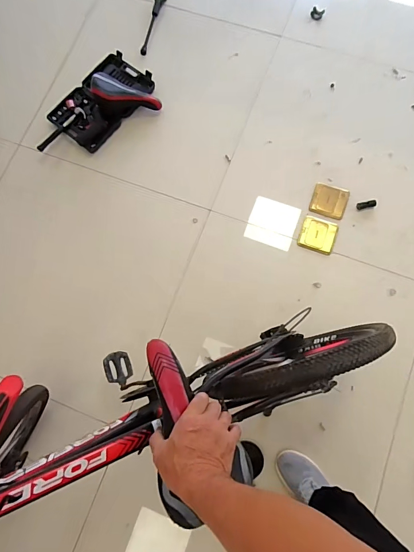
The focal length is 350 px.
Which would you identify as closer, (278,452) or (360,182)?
(278,452)

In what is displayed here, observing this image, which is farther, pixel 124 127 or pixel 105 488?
pixel 124 127

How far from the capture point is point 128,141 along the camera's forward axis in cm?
134.4

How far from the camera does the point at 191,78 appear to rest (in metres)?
1.415

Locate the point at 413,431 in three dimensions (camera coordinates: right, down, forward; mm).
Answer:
(650, 488, 1086)

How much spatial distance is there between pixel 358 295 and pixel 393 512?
650mm

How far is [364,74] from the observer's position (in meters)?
1.371

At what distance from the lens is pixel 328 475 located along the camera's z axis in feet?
3.397

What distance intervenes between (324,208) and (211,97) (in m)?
0.637

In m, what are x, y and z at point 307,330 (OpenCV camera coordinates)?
(0.337, 0.182, 1.158)

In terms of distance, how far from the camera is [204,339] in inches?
48.23

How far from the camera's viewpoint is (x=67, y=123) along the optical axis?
1.327 m

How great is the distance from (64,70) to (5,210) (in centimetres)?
61.8

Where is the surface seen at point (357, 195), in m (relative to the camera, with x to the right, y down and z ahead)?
(0.545, -0.290, 1.251)

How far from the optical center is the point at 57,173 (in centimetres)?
135.1

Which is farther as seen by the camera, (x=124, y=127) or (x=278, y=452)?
(x=124, y=127)

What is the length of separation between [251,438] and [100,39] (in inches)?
64.26

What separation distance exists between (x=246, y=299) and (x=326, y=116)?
0.727m

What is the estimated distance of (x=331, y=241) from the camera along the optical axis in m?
1.204

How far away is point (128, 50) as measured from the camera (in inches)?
55.65

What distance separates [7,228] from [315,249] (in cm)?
118.8
